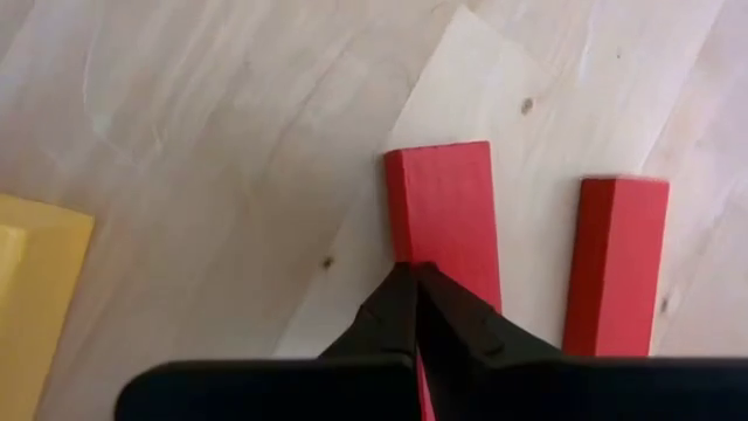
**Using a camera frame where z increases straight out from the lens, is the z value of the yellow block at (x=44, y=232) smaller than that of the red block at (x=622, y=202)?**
yes

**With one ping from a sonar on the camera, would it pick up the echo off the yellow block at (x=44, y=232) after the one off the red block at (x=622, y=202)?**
no

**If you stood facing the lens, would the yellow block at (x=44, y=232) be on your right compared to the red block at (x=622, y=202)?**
yes

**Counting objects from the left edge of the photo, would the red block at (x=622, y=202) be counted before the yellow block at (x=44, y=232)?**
no

